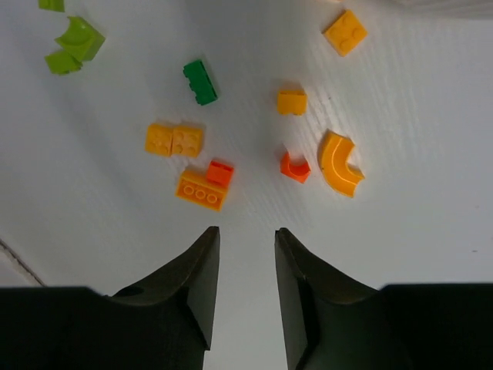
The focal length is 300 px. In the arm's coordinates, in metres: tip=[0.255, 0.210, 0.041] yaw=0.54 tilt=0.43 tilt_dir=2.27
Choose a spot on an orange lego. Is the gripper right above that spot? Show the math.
Orange lego: at (347, 32)
Spot straight below the gripper: (253, 183)
Gap right in the picture ≈ 0.049 m
Gap up in the picture ≈ 0.090 m
Picture right, in the arm's axes = (cos(yaw), sin(yaw)) = (cos(0.54), sin(0.54)) = (0.858, 0.514)
Picture up, in the arm's axes = (-sin(yaw), cos(yaw)) = (-0.514, 0.858)
Move = gap right * picture right + gap up * picture up = 0.049 * (0.858, 0.514) + 0.090 * (-0.514, 0.858) = (-0.004, 0.102) m
New position = tip + move = (0.255, 0.210) + (-0.004, 0.102) = (0.251, 0.312) m
Distance to move = sqrt((-0.004)^2 + 0.102^2) = 0.102 m
Lined up (within 0.02 m)? 0.102 >= 0.02, so no
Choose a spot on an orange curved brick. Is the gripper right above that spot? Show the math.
Orange curved brick: at (343, 176)
Spot straight below the gripper: (253, 183)
Gap right in the picture ≈ 0.057 m
Gap up in the picture ≈ 0.008 m
Picture right, in the arm's axes = (cos(yaw), sin(yaw)) = (cos(0.54), sin(0.54)) = (0.858, 0.514)
Picture up, in the arm's axes = (-sin(yaw), cos(yaw)) = (-0.514, 0.858)
Move = gap right * picture right + gap up * picture up = 0.057 * (0.858, 0.514) + 0.008 * (-0.514, 0.858) = (0.045, 0.036) m
New position = tip + move = (0.255, 0.210) + (0.045, 0.036) = (0.300, 0.246) m
Distance to move = sqrt(0.045^2 + 0.036^2) = 0.058 m
Lined up (within 0.02 m)? 0.058 >= 0.02, so no
